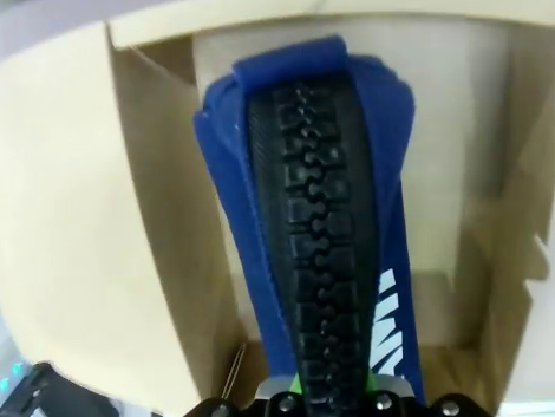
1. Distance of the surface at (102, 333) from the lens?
251 millimetres
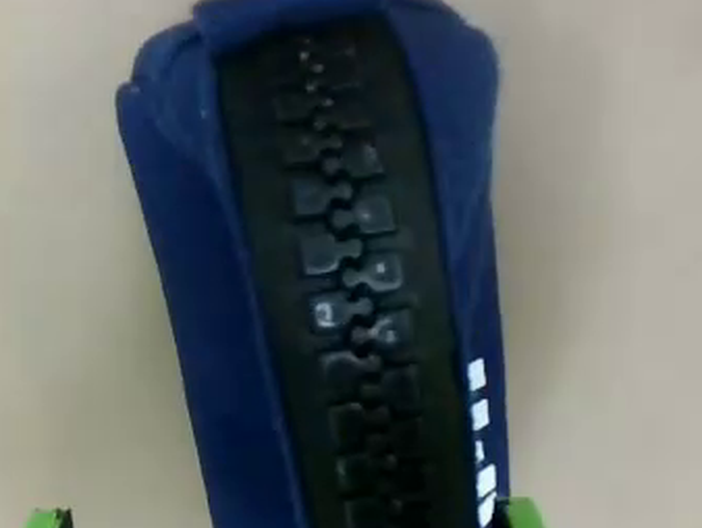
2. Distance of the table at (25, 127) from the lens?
178 millimetres
